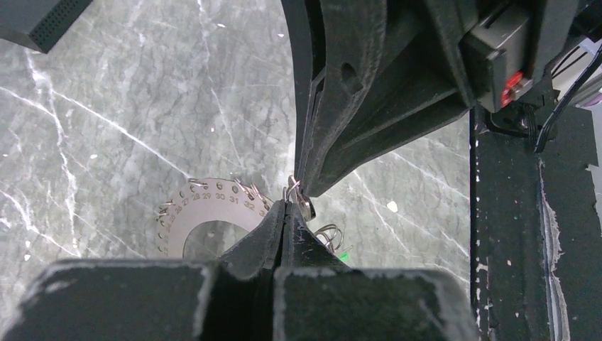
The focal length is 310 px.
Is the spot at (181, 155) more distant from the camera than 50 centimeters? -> no
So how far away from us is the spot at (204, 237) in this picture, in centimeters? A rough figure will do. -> 26 centimeters.
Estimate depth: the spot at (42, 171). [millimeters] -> I'd estimate 267 millimeters.
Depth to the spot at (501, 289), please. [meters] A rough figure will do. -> It's roughly 0.26 meters from the lens.
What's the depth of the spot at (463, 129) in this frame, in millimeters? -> Its depth is about 310 millimeters.
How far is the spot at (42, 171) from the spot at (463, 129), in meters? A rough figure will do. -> They're about 0.40 meters apart.
